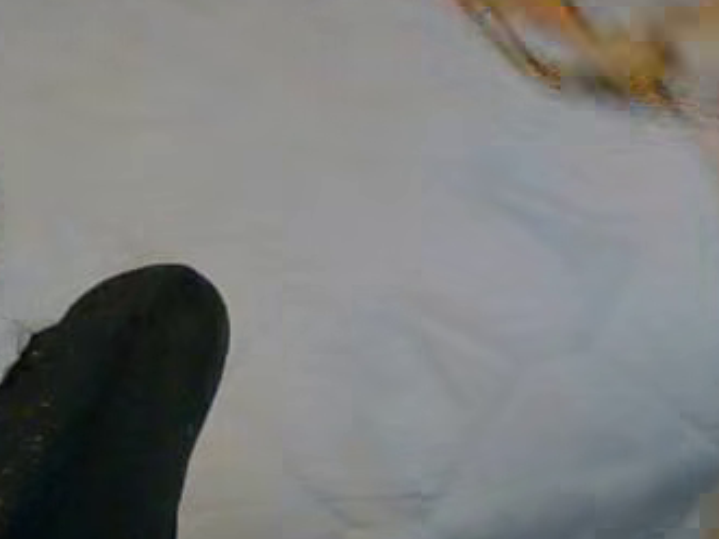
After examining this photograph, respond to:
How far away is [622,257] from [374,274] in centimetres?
13.8

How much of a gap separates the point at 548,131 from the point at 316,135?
154 millimetres

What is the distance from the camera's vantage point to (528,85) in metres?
0.623

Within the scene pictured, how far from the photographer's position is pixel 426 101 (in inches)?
24.37

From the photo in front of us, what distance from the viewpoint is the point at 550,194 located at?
528mm

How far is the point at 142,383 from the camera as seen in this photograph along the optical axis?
80 millimetres

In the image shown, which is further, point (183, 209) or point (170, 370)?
point (183, 209)

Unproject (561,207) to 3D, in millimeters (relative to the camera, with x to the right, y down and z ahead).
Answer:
(120, -36, 519)

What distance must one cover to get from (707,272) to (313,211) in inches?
8.89

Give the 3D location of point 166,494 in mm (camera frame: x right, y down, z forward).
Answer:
(-18, 21, 86)

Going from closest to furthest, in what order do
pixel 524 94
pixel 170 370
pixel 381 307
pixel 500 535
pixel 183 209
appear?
pixel 170 370
pixel 500 535
pixel 381 307
pixel 183 209
pixel 524 94

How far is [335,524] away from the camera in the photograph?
1.297 feet

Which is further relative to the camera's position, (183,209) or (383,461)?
(183,209)

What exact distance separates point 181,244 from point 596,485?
259 mm

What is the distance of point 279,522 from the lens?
39.3 cm

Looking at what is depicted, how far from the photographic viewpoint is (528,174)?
0.545 m

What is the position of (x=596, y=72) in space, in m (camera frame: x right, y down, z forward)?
(0.168, -0.138, 0.614)

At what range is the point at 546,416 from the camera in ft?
1.389

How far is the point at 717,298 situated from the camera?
46.1cm

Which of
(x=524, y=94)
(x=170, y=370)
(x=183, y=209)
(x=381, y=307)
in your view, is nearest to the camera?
(x=170, y=370)

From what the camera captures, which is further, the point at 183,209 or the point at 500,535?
the point at 183,209

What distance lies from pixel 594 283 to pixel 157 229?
0.249 metres
